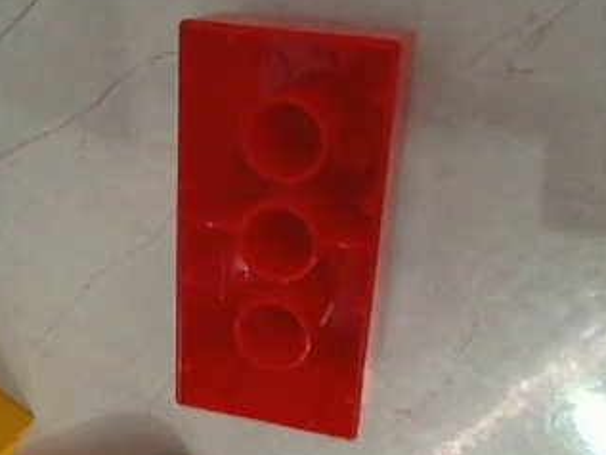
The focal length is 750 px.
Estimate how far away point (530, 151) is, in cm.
12.2
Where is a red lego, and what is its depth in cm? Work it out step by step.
Pixel: (287, 106)
Opposite edges: (177, 217), (379, 234)
Span in pixels = sqrt((379 - 177)**2 + (234 - 217)**2) = 203 px
Real span ~ 3.2 cm
Distance = focal length * real span / span in pixels = 750 * 3.2 / 203 = 11.8 cm
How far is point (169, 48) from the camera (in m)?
0.131
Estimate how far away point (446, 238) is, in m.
0.130
